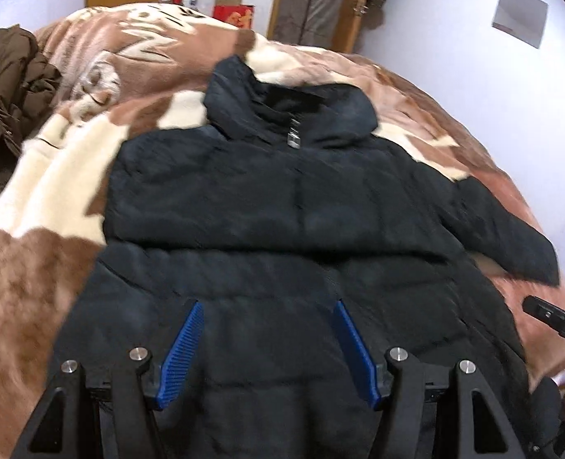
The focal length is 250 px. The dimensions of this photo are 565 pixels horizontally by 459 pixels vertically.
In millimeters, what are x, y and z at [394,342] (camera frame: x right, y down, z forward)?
(100, 99, 192)

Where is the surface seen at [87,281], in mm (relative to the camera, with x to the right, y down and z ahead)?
(-171, 45, 170)

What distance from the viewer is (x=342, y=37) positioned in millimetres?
1930

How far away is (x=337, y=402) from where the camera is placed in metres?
0.16

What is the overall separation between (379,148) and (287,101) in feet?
0.56

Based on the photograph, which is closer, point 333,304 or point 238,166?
point 333,304

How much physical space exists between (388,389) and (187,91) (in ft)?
1.84

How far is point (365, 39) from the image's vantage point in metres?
2.04

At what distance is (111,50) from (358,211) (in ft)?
2.01

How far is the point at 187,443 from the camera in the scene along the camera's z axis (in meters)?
0.11

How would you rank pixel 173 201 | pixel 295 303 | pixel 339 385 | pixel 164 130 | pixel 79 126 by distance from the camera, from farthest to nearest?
pixel 79 126
pixel 164 130
pixel 173 201
pixel 295 303
pixel 339 385

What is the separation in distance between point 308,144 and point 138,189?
248mm

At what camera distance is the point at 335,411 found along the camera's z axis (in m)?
0.15

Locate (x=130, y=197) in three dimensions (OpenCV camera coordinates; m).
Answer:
(-0.155, -0.033, 0.223)

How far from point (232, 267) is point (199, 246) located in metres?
0.04

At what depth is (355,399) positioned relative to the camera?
0.526 ft

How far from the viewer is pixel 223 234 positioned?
0.753 ft

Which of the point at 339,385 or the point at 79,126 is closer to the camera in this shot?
the point at 339,385

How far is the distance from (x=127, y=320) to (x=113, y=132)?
0.37 meters

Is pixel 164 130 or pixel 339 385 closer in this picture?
pixel 339 385

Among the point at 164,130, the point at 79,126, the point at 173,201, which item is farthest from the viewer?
the point at 79,126

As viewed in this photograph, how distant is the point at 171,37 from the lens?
0.44m

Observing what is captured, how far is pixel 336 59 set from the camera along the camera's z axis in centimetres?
73.6
